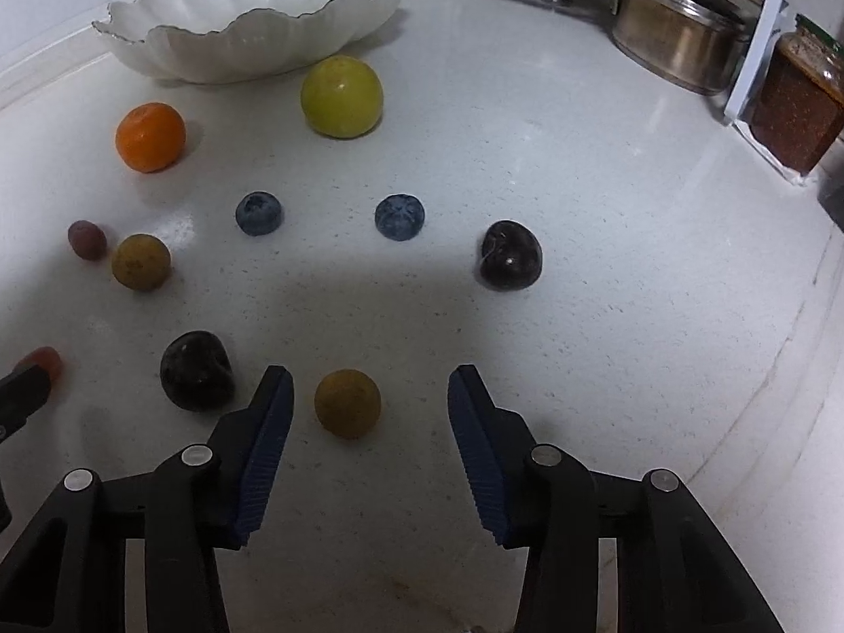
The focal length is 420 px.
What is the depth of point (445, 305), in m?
0.170
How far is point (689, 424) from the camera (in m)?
0.129
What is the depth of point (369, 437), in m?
0.137
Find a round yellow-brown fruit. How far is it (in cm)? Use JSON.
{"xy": [347, 403], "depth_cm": 12.8}
